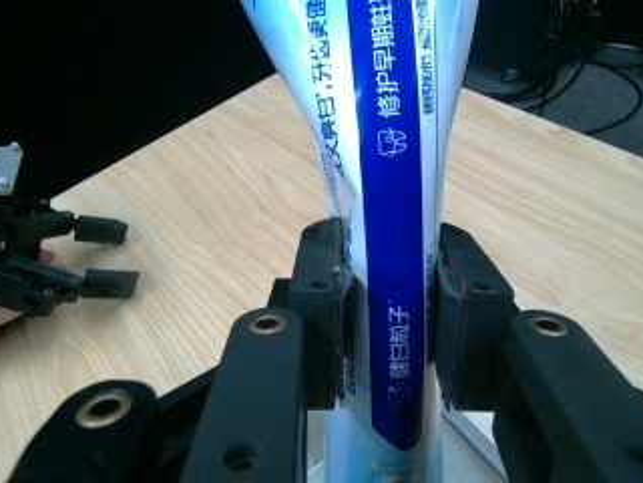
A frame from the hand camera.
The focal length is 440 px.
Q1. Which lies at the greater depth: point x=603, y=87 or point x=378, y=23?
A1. point x=603, y=87

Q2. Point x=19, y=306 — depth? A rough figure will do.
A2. 309 millimeters

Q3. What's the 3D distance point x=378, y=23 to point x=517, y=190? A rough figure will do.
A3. 334 millimeters

